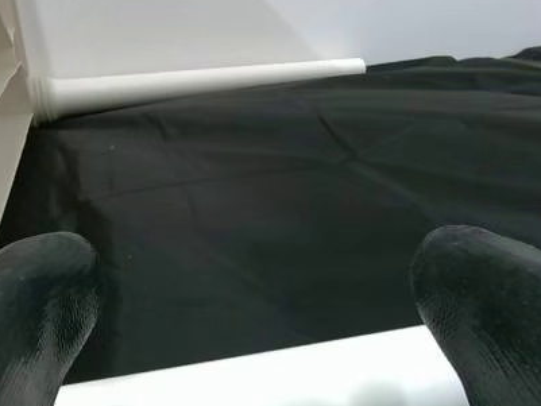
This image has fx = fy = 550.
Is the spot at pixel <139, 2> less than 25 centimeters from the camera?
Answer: No
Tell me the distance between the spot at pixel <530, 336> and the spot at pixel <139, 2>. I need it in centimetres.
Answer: 60.7 centimeters
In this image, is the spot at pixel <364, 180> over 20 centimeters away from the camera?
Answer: Yes
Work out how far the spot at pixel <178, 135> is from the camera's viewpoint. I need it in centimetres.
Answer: 46.1 centimeters
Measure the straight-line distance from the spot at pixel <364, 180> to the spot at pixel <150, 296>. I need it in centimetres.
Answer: 16.8 centimeters
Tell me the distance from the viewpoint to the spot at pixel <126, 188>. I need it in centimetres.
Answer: 35.6 centimeters
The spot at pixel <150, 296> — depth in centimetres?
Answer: 23.1 centimeters
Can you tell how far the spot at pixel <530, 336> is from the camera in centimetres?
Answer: 7.2 centimeters
